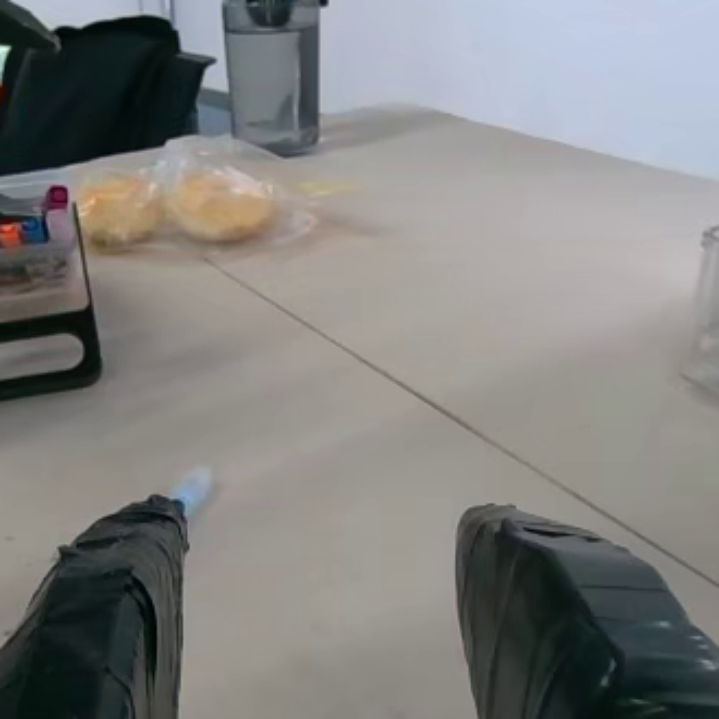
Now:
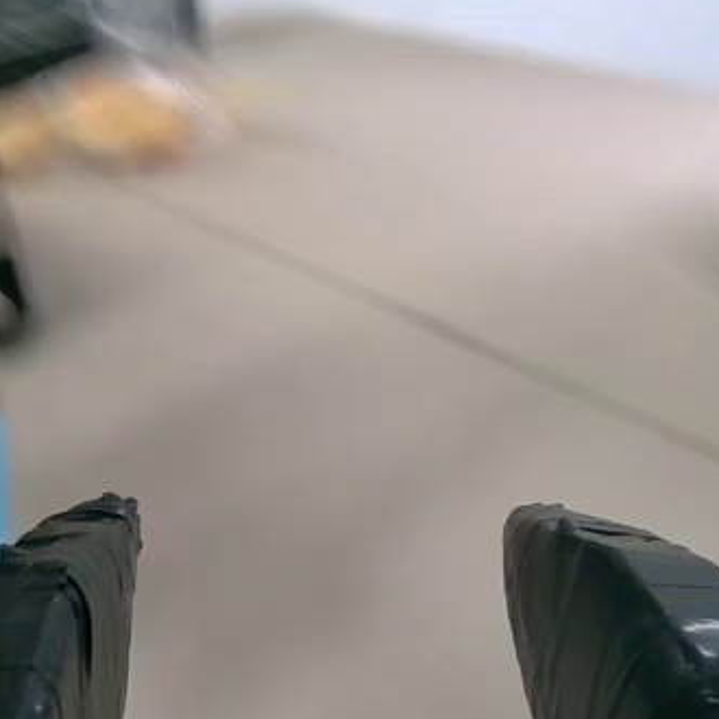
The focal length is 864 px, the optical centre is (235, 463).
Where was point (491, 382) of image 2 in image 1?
[445, 448]
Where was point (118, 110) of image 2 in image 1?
[216, 201]
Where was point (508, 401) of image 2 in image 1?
[452, 465]
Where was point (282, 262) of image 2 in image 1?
[315, 338]
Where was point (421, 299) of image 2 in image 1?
[417, 377]
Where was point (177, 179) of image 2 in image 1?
[257, 261]
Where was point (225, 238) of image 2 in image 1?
[277, 314]
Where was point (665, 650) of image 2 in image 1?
on the gripper
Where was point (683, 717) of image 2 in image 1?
on the gripper
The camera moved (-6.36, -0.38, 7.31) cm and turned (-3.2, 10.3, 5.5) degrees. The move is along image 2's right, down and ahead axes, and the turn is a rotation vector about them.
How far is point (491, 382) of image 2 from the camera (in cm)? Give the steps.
Match in image 1: (445, 448)
Lens distortion: small
With the camera's turn undone = (445, 448) rotated by (3.2, -10.3, -5.5) degrees = (282, 388)
Disparity in x = 282 - 491 = -209 px
Pixels from centre = 282 - 235 = 47 px
Depth = (focal length * move right - pixels from centre * move ahead) / disparity = (864 * (-6.36) - 47 * 7.31) / (-209) = (-5495.04 - 343.57) / (-209) = -5838.61 / (-209) = 27.9 cm
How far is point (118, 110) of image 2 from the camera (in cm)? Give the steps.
Match in image 1: (216, 201)
Lens distortion: small
With the camera's turn undone = (216, 201) rotated by (3.2, -10.3, -5.5) degrees = (28, 151)
Disparity in x = 28 - 118 = -90 px
Pixels from centre = 28 - 235 = -207 px
Depth = (focal length * move right - pixels from centre * move ahead) / disparity = (864 * (-6.36) - (-207) * 7.31) / (-90) = (-5495.04 - (-1513.17)) / (-90) = -3981.87 / (-90) = 44.2 cm
